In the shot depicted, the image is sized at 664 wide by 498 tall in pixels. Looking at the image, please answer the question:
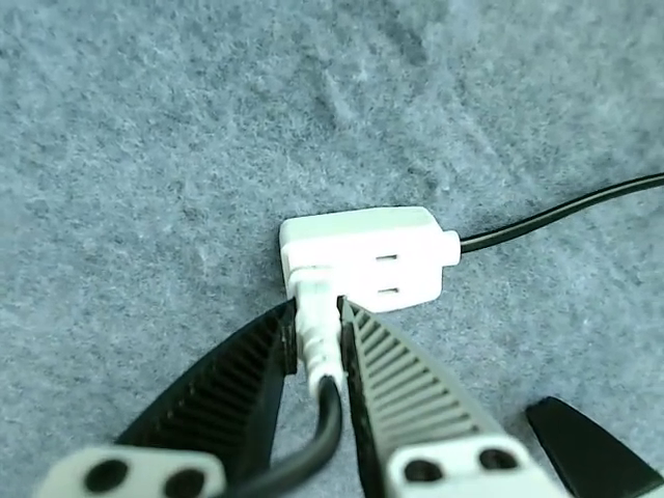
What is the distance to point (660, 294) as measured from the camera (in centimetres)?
20.3

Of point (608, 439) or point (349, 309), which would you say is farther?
point (608, 439)

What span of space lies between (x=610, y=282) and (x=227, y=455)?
17.9 cm

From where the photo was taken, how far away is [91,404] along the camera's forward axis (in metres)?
0.18

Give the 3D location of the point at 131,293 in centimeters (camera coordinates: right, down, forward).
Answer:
(-7.1, 1.5, 16.8)

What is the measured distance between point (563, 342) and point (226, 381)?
16.3 centimetres

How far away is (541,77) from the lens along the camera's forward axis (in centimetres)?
15.9

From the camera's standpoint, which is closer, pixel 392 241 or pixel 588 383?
pixel 392 241

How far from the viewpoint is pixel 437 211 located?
0.567 feet

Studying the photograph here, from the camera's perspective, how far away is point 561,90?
162mm

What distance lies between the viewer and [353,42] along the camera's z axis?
14.7 centimetres

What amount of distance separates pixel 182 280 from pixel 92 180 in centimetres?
4.4

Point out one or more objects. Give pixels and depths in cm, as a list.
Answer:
- grey carpet [156, 156]: 15.2 cm
- white two-prong plug [315, 337]: 12.2 cm
- white outlet socket [364, 244]: 15.3 cm

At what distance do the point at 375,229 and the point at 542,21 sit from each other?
86 mm

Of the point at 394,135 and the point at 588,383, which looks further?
the point at 588,383

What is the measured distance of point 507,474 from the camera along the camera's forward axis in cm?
7.2

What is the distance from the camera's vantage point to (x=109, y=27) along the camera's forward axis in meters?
0.14

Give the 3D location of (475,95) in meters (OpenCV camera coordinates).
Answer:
(0.049, -0.053, 0.159)
